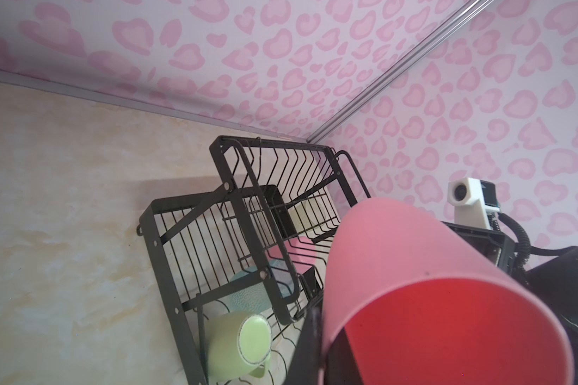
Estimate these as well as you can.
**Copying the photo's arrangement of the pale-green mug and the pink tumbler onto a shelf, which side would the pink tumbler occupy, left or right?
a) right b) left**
a

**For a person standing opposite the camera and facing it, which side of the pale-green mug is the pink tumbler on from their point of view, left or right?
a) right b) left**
b

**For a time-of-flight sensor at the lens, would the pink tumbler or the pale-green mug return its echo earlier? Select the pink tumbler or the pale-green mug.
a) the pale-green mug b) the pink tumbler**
b

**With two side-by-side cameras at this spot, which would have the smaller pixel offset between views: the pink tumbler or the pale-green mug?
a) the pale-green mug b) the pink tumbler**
a

